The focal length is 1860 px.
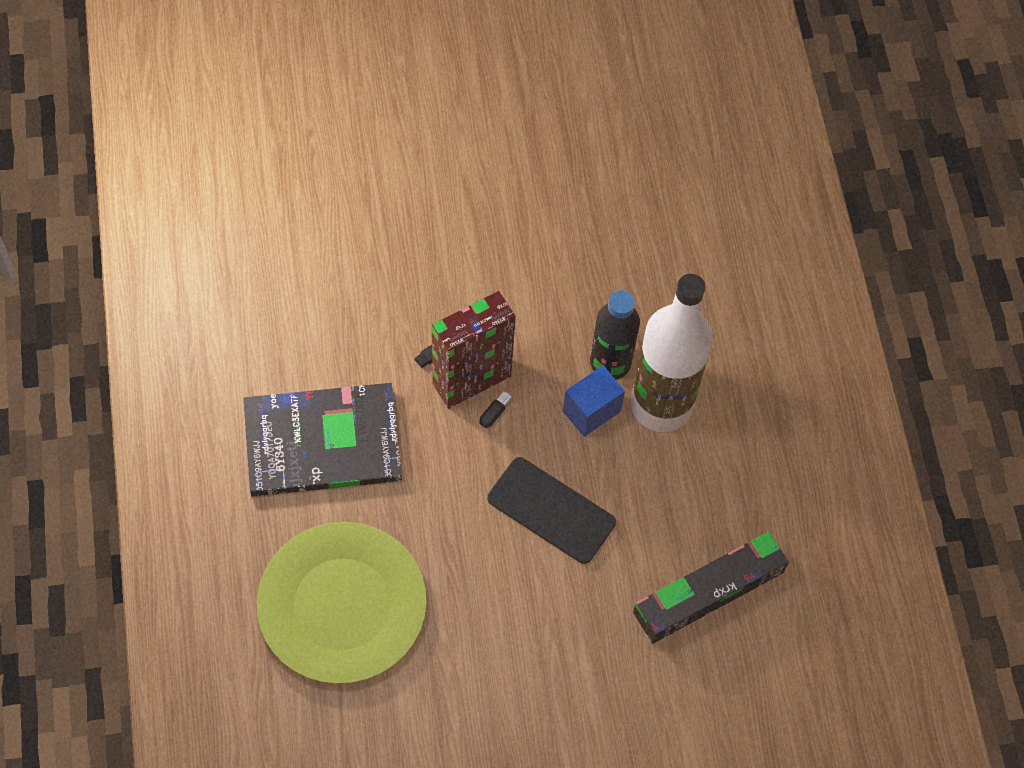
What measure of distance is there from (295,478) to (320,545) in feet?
0.287

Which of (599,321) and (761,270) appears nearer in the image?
(599,321)

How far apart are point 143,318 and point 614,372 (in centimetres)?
58.2

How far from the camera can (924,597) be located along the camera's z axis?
216.9cm

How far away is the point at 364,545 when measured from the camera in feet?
7.096

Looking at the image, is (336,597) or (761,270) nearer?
(336,597)

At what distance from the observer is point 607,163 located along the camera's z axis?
240.8 cm

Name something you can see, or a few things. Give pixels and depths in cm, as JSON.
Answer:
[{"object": "box", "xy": [473, 349], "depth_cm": 214.2}, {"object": "phone", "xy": [551, 510], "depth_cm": 219.2}]

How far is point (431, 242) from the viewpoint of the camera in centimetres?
235.0

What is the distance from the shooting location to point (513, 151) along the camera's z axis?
2.411m

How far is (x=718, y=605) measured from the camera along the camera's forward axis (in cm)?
214.2

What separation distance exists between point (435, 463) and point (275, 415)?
19.9cm

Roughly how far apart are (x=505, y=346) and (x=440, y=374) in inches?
3.34

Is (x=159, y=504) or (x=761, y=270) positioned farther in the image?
(x=761, y=270)

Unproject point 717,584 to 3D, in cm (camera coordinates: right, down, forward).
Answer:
(23.5, 22.9, 212.8)

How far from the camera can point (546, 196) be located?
2384mm

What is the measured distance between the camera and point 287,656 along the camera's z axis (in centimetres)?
210.0

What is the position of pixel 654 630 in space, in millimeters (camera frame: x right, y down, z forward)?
(161, 278, 2102)
